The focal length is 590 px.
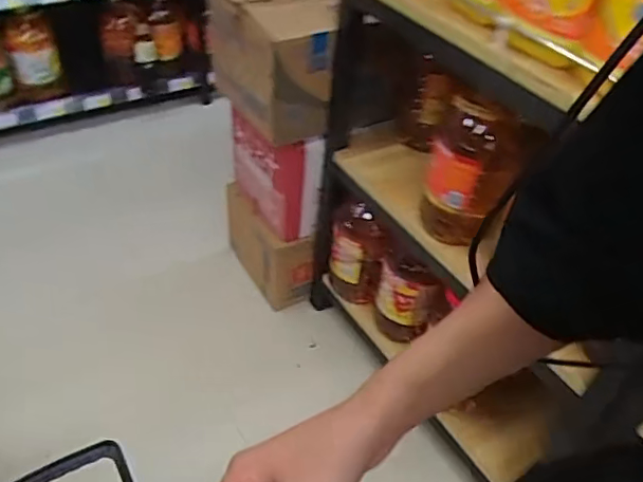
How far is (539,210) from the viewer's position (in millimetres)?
378

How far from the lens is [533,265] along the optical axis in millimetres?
388

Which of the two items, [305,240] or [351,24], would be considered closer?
[351,24]

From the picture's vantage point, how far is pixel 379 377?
14.95 inches

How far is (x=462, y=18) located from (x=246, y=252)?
832 mm

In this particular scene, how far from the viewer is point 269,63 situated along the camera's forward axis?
1.105 m

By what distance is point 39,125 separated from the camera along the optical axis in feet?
6.644

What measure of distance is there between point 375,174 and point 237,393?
65.5 centimetres

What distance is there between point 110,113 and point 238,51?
1.120 metres

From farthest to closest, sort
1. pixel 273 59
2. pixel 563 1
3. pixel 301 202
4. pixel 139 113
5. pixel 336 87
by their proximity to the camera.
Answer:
pixel 139 113, pixel 301 202, pixel 336 87, pixel 273 59, pixel 563 1

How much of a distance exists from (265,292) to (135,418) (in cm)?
44.6

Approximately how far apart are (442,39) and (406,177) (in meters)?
0.450

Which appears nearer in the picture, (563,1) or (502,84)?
(563,1)

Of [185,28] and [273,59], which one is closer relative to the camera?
[273,59]

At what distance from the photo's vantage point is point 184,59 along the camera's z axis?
1.974 metres

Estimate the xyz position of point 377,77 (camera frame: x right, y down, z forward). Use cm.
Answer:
(12.0, -35.4, 128.6)

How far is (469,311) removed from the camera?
391 millimetres

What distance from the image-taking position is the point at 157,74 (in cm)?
204.7

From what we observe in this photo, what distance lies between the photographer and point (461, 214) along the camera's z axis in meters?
1.059

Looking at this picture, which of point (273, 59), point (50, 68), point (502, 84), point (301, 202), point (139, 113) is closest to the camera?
point (502, 84)

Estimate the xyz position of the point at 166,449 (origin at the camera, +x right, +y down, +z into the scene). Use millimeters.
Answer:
(-386, 520, 1479)

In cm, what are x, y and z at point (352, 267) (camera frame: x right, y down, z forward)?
(7.2, 6.2, 136.5)

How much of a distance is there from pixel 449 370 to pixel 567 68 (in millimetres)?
575
